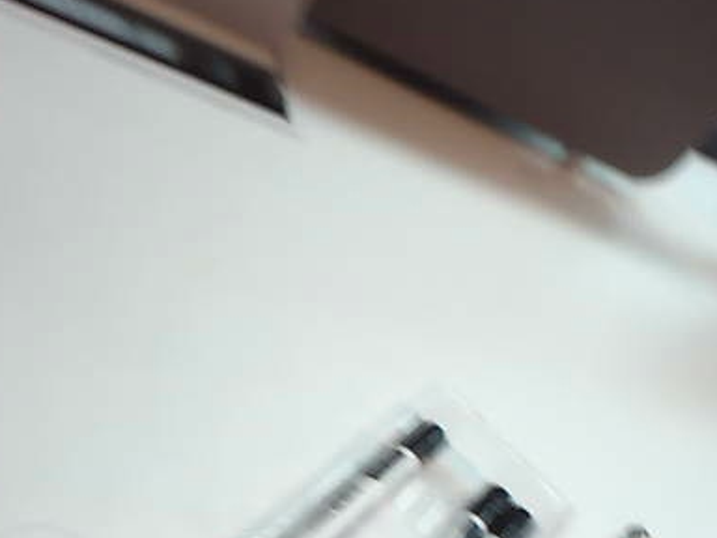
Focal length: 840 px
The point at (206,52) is 0.0 centimetres above the tabletop.
